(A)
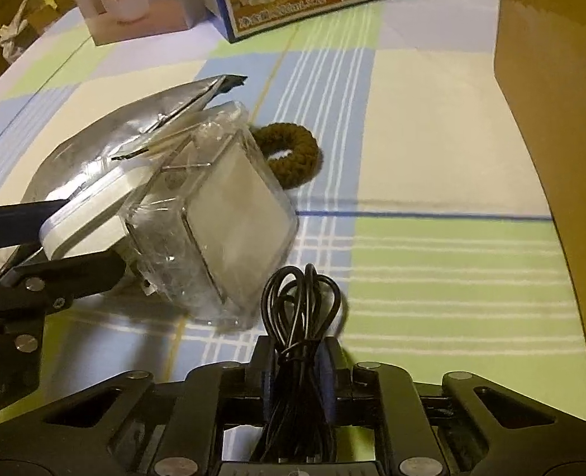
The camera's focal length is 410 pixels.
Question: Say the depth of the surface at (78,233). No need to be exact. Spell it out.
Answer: sixteen centimetres

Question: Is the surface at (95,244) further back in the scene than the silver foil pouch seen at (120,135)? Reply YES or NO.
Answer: NO

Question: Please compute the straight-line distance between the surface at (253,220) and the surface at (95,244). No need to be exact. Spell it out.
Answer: seven centimetres

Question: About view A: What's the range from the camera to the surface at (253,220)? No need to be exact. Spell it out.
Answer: nineteen centimetres

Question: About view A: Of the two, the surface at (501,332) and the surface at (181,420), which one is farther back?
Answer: the surface at (501,332)

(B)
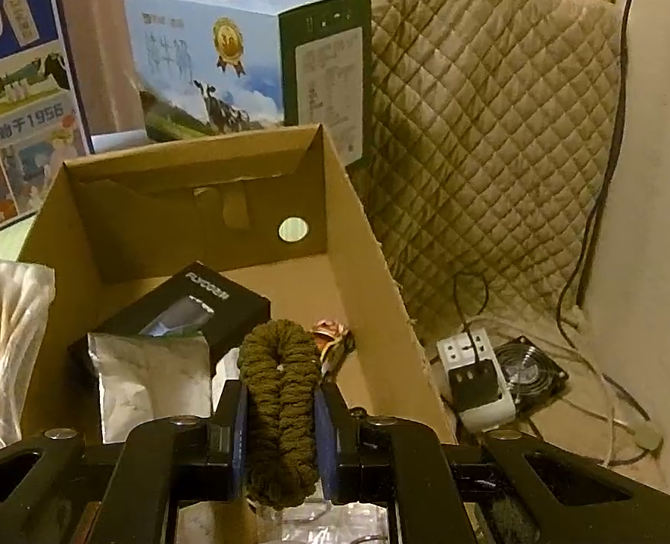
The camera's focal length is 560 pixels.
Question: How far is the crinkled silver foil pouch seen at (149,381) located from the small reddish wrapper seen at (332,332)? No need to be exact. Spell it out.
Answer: fifteen centimetres

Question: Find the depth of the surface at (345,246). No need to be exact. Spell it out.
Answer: forty-one centimetres

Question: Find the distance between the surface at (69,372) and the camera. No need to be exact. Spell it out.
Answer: thirty-six centimetres

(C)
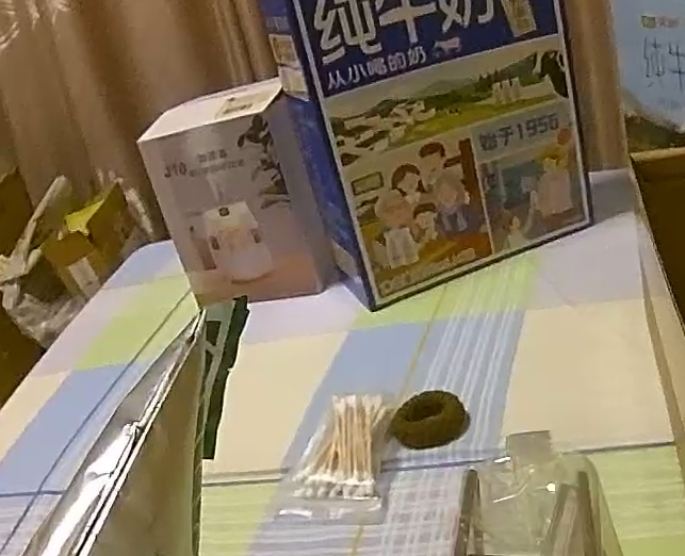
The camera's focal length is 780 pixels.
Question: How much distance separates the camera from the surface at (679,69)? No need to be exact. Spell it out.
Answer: sixty-eight centimetres

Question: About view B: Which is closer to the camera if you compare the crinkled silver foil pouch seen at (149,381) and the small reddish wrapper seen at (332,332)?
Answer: the crinkled silver foil pouch

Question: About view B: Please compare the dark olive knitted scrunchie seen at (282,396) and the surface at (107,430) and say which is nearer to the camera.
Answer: the dark olive knitted scrunchie seen at (282,396)

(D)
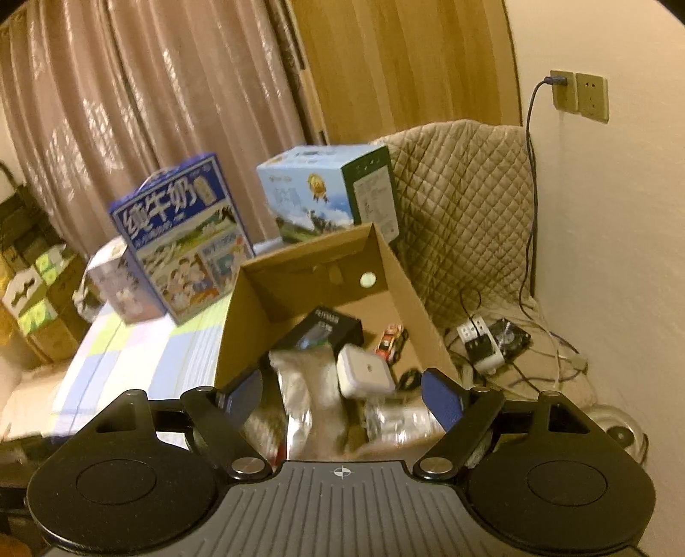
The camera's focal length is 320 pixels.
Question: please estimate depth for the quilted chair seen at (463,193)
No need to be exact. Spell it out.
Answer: seventy-one centimetres

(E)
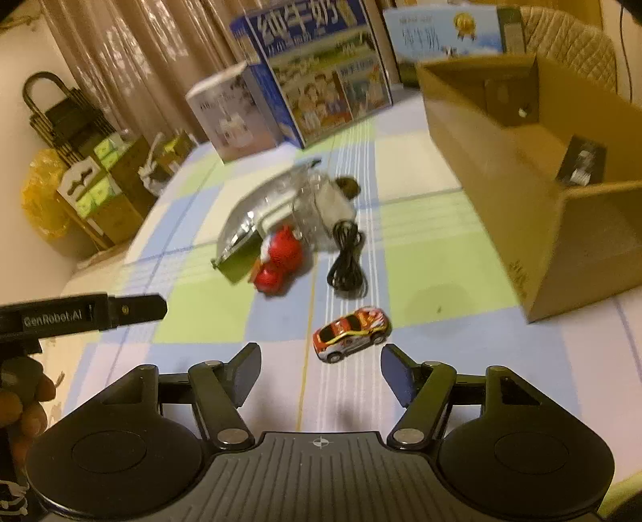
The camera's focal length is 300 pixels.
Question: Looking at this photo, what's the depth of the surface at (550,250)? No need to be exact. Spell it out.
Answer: fourteen centimetres

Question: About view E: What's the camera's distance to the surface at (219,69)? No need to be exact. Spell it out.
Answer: one hundred twenty-six centimetres

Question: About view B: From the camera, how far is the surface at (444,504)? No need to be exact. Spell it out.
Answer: seven centimetres

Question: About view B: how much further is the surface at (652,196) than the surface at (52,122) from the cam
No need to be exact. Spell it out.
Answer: seventeen centimetres

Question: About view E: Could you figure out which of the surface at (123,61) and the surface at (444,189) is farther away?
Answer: the surface at (123,61)

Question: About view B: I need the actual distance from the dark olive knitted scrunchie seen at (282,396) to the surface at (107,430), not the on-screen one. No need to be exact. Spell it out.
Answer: eighteen centimetres

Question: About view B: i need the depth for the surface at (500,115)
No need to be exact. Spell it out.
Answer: seventy-three centimetres

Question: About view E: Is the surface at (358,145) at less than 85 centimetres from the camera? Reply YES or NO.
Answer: YES

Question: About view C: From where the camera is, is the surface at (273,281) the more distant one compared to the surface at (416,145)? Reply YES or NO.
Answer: YES

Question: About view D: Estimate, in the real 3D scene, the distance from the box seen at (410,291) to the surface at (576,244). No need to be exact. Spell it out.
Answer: fifty-six centimetres

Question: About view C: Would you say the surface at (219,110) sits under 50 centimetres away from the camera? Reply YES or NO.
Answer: NO

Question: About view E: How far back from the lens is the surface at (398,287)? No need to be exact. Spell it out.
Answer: twenty-eight centimetres

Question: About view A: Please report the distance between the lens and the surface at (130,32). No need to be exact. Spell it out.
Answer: forty-one centimetres

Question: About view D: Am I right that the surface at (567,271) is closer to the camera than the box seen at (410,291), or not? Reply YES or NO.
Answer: NO

